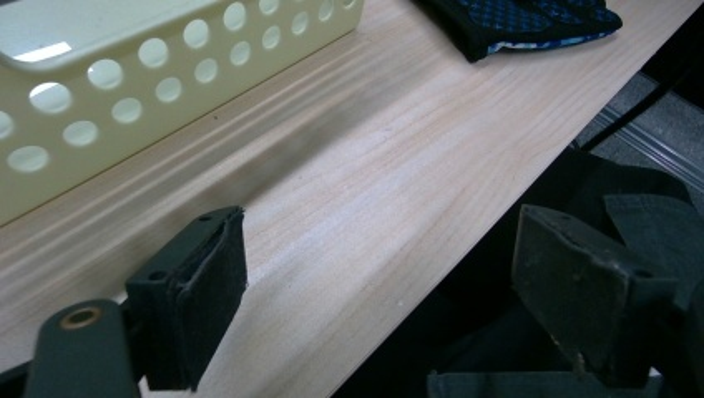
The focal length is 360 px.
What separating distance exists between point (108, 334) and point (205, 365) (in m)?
0.022

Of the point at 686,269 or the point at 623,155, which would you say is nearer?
the point at 686,269

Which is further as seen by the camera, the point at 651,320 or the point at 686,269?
the point at 686,269

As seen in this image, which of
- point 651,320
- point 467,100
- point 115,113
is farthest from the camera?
point 467,100

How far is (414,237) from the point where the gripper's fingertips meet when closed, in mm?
22

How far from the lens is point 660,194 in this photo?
0.258 metres

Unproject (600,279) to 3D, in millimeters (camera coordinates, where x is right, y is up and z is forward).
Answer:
(46, -15, 65)

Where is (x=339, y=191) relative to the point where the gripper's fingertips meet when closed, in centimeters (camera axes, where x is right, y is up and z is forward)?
(-1.5, 0.9, 2.3)

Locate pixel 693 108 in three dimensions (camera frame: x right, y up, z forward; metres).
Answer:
(1.221, 0.319, 1.272)

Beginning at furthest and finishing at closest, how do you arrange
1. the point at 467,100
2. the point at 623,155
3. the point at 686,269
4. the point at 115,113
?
the point at 623,155 > the point at 686,269 > the point at 467,100 > the point at 115,113

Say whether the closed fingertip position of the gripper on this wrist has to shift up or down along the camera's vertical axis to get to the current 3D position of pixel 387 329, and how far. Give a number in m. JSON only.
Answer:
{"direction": "down", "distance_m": 0.034}

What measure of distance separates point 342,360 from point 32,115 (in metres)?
0.108

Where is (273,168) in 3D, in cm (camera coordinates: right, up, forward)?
(-2.9, 1.1, 13.7)

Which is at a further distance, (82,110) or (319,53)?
(319,53)

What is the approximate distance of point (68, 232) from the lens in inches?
4.50

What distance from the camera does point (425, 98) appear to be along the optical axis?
167mm

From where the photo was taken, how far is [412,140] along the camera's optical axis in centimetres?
15.3

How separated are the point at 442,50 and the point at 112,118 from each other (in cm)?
15.2

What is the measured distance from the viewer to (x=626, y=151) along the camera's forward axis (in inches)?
44.37

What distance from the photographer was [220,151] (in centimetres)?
13.7

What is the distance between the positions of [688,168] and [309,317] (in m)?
1.480

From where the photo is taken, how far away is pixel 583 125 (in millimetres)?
173

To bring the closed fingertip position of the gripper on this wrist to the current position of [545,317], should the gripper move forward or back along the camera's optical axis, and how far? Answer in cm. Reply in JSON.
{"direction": "back", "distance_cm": 3.1}

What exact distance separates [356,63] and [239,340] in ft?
0.429

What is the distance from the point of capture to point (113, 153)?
12.3cm

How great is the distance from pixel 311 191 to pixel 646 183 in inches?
10.59

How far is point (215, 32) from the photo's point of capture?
118mm
